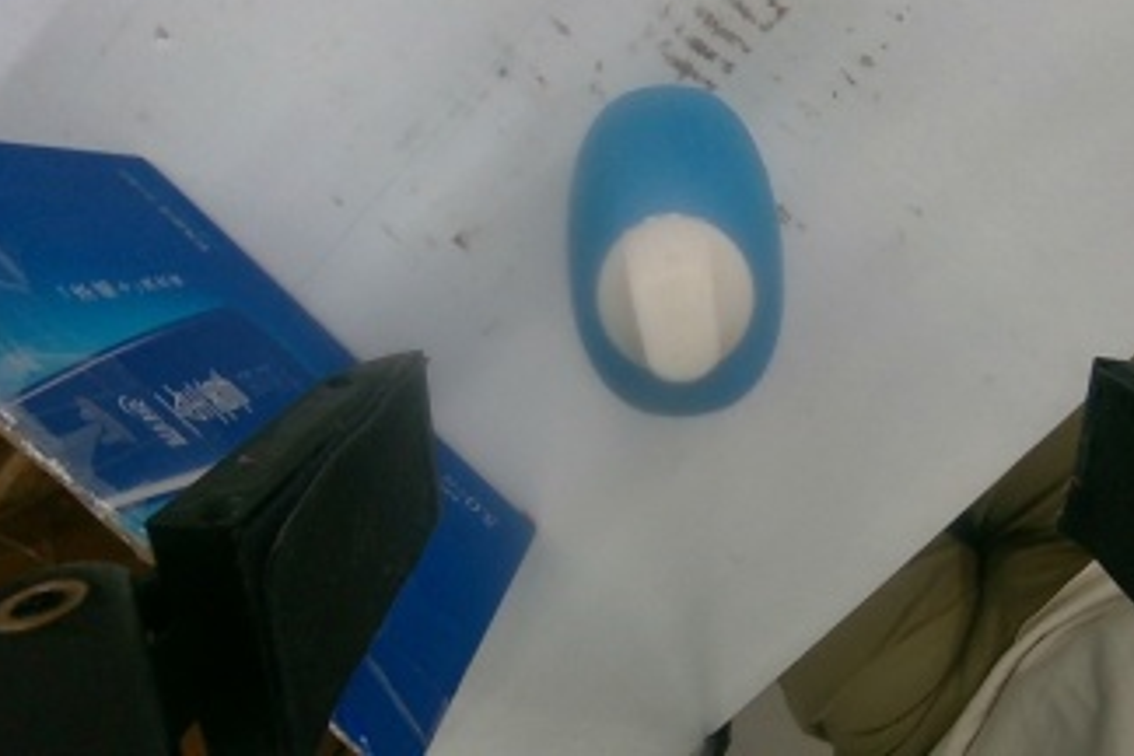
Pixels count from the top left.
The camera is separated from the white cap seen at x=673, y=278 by 15.1 cm.
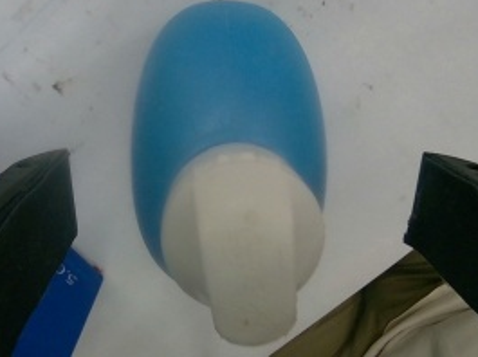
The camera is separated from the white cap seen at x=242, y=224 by 6.9 cm.
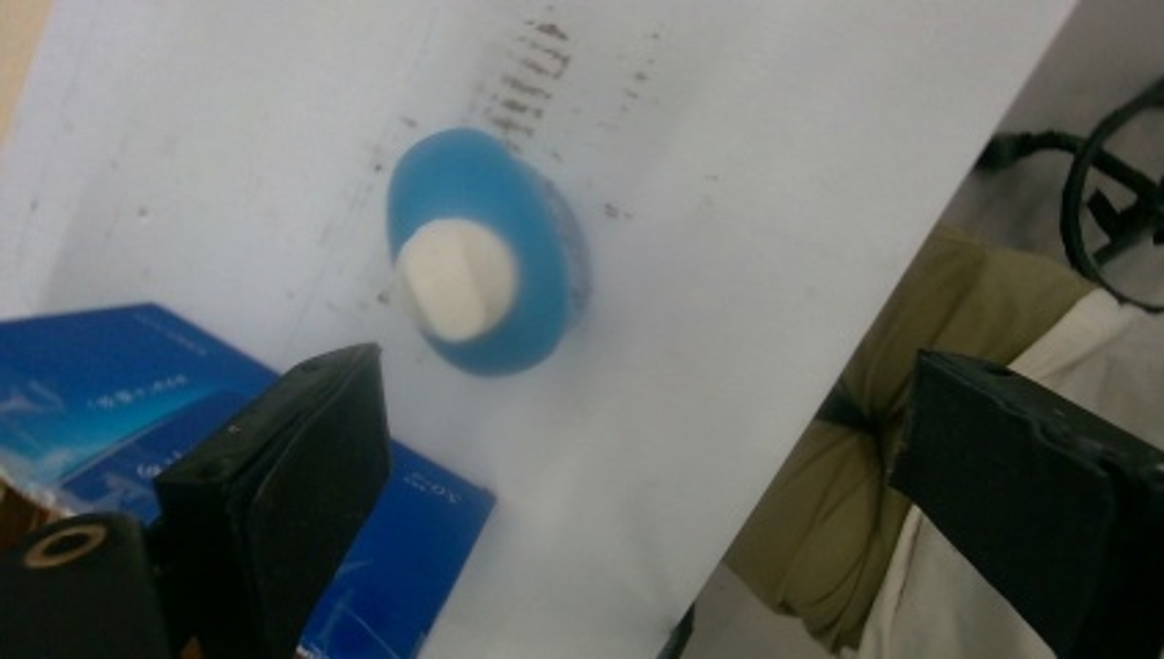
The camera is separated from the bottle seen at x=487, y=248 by 15.9 cm.
